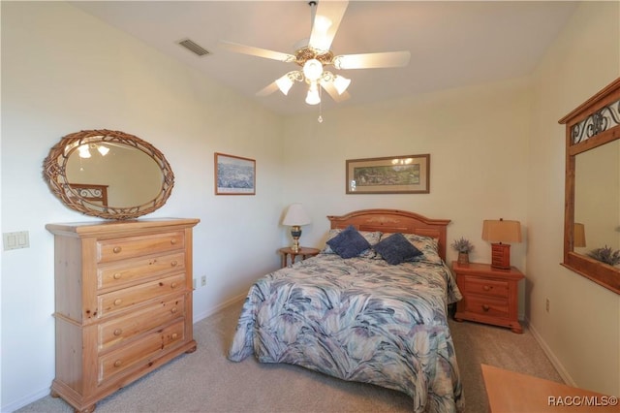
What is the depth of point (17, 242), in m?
1.794
